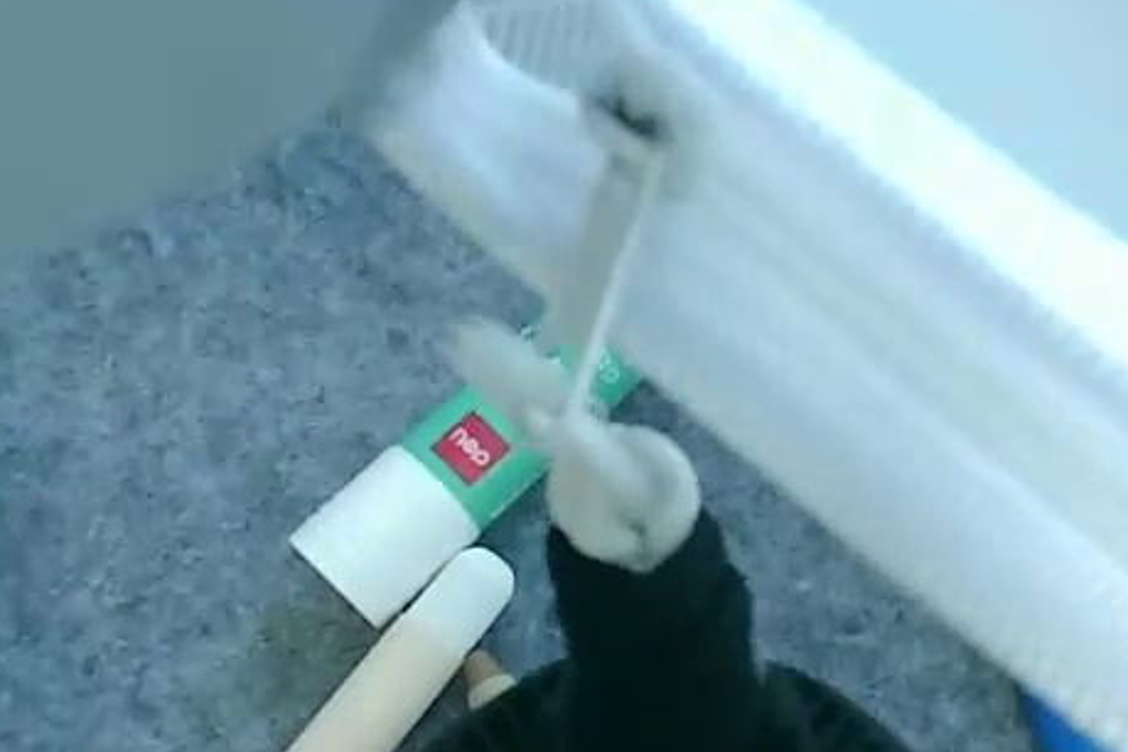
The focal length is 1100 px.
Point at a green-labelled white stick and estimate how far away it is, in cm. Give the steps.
Location: (438, 495)
Opposite edges: (379, 456), (463, 546)
Apparent size = √((463 - 379)² + (546 - 456)²) = 123 px
Actual size ≈ 1.9 cm
Distance from the camera = focal length · actual size / apparent size = 1100 · 1.9 / 123 = 17.0 cm
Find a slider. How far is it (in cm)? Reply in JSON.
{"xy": [625, 114], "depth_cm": 7.8}
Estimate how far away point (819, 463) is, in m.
0.083
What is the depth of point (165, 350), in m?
0.195
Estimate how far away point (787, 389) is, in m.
0.081
